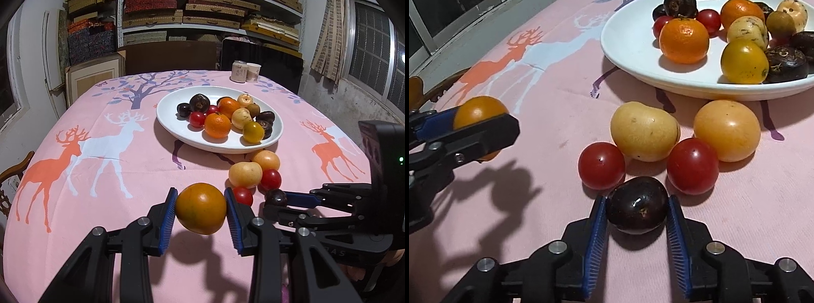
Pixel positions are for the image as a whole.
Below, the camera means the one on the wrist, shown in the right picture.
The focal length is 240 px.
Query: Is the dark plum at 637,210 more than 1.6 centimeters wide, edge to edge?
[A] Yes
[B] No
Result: [A]
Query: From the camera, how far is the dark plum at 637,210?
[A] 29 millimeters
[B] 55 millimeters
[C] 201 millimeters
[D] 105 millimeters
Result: [D]
